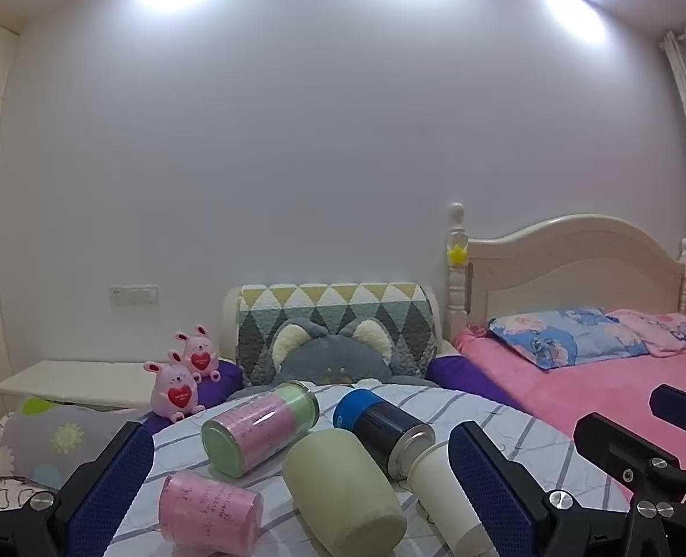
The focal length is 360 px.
In camera coordinates, the blue-capped bottle at pixel (382, 432) has a depth of three hundred twenty-nine millimetres.
The depth of the white side table at pixel (75, 383) is one thousand sixty-one millimetres.
The camera sees the white paper cup at pixel (446, 499) at a depth of two hundred twenty-six millimetres.
The actual distance between the white paper cup at pixel (446, 499) and the pink-and-green tumbler at pixel (259, 435) is close to one hundred ninety-four millimetres.
The direct distance between the pale green cup at pixel (343, 497) and the grey plush cushion at pixel (336, 345) works out to eight hundred eleven millimetres.
The range from the camera to the pink-and-green tumbler at pixel (259, 435) is three hundred twenty-six millimetres.
